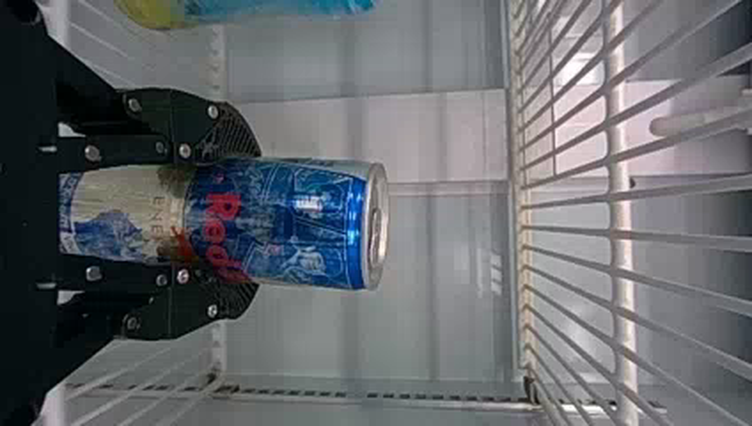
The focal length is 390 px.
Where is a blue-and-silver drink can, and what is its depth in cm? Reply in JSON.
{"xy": [281, 219], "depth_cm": 13.8}
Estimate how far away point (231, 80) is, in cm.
38.6
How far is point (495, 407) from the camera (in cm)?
31.2
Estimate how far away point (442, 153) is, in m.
0.355
